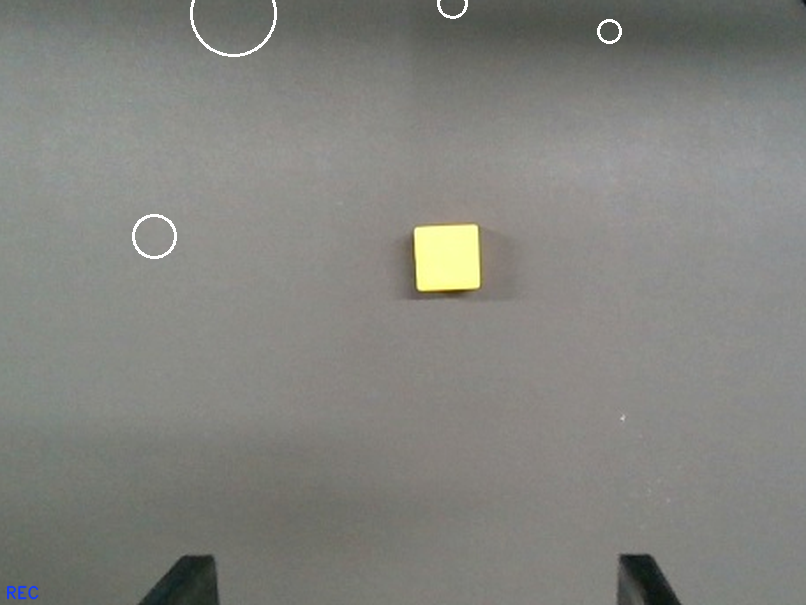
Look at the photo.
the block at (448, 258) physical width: 5.4 cm
